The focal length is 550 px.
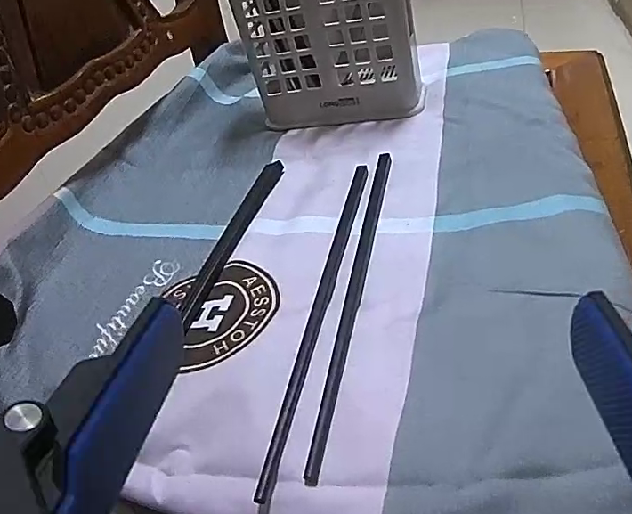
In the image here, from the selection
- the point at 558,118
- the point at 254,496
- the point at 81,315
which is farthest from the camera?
the point at 558,118

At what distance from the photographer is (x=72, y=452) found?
0.252 ft

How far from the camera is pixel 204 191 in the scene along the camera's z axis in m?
0.40

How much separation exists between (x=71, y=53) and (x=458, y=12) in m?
1.84

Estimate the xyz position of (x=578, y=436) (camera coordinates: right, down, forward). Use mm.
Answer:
(91, 69, 175)

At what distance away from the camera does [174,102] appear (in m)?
0.50

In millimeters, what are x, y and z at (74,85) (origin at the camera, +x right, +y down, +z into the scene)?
(-192, -125, 385)

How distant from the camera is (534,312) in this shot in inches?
8.95

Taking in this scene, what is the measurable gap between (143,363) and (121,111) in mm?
1068

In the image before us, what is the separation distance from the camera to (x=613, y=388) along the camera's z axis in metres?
0.09

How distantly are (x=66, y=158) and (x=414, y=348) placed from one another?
2.828ft

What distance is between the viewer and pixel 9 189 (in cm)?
33.7

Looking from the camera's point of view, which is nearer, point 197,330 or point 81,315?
point 197,330

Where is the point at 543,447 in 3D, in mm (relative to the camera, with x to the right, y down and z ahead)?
(79, 72, 178)

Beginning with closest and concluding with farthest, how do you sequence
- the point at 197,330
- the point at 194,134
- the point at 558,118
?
1. the point at 197,330
2. the point at 558,118
3. the point at 194,134

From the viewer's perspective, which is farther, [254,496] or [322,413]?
[322,413]

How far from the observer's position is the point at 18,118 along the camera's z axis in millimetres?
340

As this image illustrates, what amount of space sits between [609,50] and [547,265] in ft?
4.96

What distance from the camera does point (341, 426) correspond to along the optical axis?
0.22 meters

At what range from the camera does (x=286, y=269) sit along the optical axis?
1.003ft

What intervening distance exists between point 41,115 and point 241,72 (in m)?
0.25

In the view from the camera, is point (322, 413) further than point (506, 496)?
Yes

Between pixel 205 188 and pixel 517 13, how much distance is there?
1.79 meters
